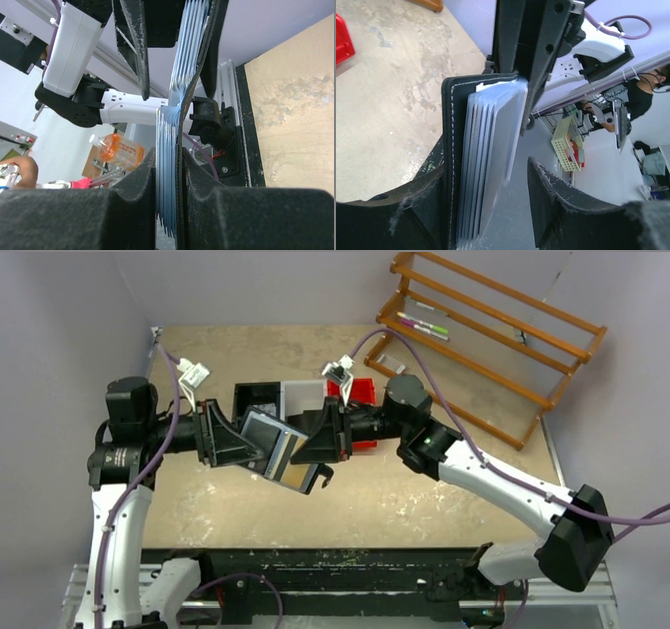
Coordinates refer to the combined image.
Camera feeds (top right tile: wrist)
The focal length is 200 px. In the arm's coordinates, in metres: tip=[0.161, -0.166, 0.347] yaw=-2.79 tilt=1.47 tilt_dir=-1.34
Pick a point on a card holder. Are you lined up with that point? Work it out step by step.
Card holder: at (448, 156)
Where the gripper would land if lowered vertically: (345, 215)
Offset right in the picture ~ -0.055 m (measured in the arm's xy plane; from this camera angle, the point appears right of the landing spot)
Offset up in the picture ~ -0.025 m (measured in the arm's xy plane; from this camera angle, the point appears above the landing spot)
Picture right, in the arm's axes = (cos(yaw), sin(yaw)) = (cos(-2.79), sin(-2.79)) = (-0.939, -0.344)
Picture up, in the arm's axes = (-sin(yaw), cos(yaw)) = (0.344, -0.939)
Move = offset right * picture right + offset up * picture up = -0.055 * (-0.939, -0.344) + (-0.025) * (0.344, -0.939) = (0.043, 0.042) m
Goal = tip + move = (0.161, -0.166) + (0.043, 0.042) = (0.204, -0.124) m
Distance to move = sqrt(0.043**2 + 0.042**2) = 0.060 m
Lined up (within 0.02 m)? 0.060 >= 0.02, so no
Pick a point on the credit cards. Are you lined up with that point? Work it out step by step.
Credit cards: at (492, 156)
Where the gripper would land if lowered vertically: (345, 215)
Offset right in the picture ~ -0.036 m (measured in the arm's xy plane; from this camera angle, the point appears right of the landing spot)
Offset up in the picture ~ -0.020 m (measured in the arm's xy plane; from this camera angle, the point appears above the landing spot)
Picture right, in the arm's axes = (cos(yaw), sin(yaw)) = (cos(-2.79), sin(-2.79)) = (-0.939, -0.344)
Picture up, in the arm's axes = (-sin(yaw), cos(yaw)) = (0.344, -0.939)
Move = offset right * picture right + offset up * picture up = -0.036 * (-0.939, -0.344) + (-0.020) * (0.344, -0.939) = (0.027, 0.031) m
Goal = tip + move = (0.161, -0.166) + (0.027, 0.031) = (0.188, -0.135) m
Distance to move = sqrt(0.027**2 + 0.031**2) = 0.041 m
Lined up (within 0.02 m)? 0.041 >= 0.02, so no
